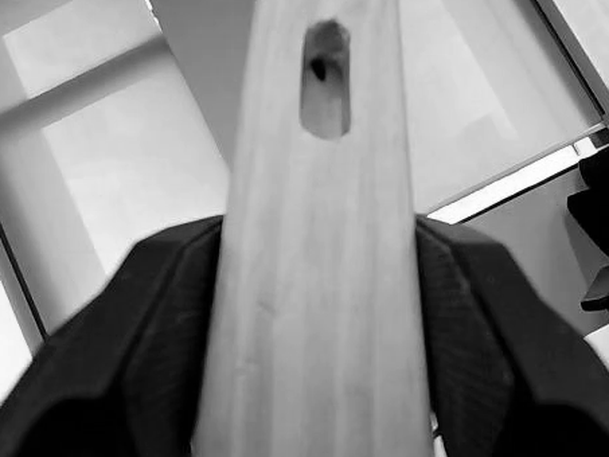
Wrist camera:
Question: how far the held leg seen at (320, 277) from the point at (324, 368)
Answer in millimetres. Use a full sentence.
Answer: The direct distance between the held leg seen at (320, 277) and the point at (324, 368) works out to 15 mm.

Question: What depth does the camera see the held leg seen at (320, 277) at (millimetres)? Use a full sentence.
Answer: From the viewpoint of this photo, the held leg seen at (320, 277) is 73 mm away.

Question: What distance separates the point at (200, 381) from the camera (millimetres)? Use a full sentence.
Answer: From the viewpoint of this photo, the point at (200, 381) is 72 mm away.

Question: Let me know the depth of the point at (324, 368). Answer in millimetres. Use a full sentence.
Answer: Looking through the camera, the point at (324, 368) is about 69 mm away.

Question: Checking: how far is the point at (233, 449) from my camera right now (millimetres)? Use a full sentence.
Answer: The range from the camera to the point at (233, 449) is 66 mm.

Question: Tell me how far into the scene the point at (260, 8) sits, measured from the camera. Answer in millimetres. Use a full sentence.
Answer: Along the camera's viewing axis, the point at (260, 8) is 89 mm out.

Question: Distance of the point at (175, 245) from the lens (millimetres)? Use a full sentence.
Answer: The range from the camera to the point at (175, 245) is 68 mm.

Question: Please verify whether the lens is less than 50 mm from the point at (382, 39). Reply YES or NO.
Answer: NO

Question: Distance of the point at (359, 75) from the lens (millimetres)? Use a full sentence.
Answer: The camera depth at the point at (359, 75) is 84 mm.

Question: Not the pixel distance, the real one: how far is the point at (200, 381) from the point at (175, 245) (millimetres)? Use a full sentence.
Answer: Between the point at (200, 381) and the point at (175, 245), the distance is 24 mm.

